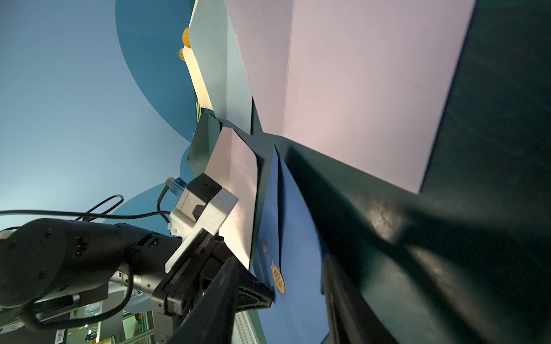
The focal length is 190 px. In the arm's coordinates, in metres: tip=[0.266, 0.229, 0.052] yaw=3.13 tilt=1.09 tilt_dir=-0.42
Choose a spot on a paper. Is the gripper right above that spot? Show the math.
Paper: at (351, 66)
Going straight down, the gripper lands at: (342, 246)
Error right in the image ≈ 0.005 m
Error up in the image ≈ 0.095 m
Image right, in the arm's axes = (cos(yaw), sin(yaw)) = (cos(3.13), sin(3.13)) = (-1.000, 0.012)
Image up, in the arm's axes = (-sin(yaw), cos(yaw)) = (-0.012, -1.000)
Move = error right × image right + error up × image up = 0.005 × (-1.000, 0.012) + 0.095 × (-0.012, -1.000) = (-0.006, -0.095) m
New position = tip + move = (0.266, 0.229) + (-0.006, -0.095) = (0.260, 0.134) m
Distance to move = √((-0.006)² + (-0.095)²) = 0.095 m
Lined up (within 0.02 m)? 0.095 ≥ 0.02, so no
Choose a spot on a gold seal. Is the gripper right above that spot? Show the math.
Gold seal: at (278, 278)
Going straight down, the gripper lands at: (342, 246)
Error right in the image ≈ -0.079 m
Error up in the image ≈ -0.071 m
Image right, in the arm's axes = (cos(yaw), sin(yaw)) = (cos(3.13), sin(3.13)) = (-1.000, 0.012)
Image up, in the arm's axes = (-sin(yaw), cos(yaw)) = (-0.012, -1.000)
Move = error right × image right + error up × image up = -0.079 × (-1.000, 0.012) + (-0.071) × (-0.012, -1.000) = (0.080, 0.070) m
New position = tip + move = (0.266, 0.229) + (0.080, 0.070) = (0.346, 0.299) m
Distance to move = √(0.080² + 0.070²) = 0.106 m
Lined up (within 0.02 m)? 0.106 ≥ 0.02, so no
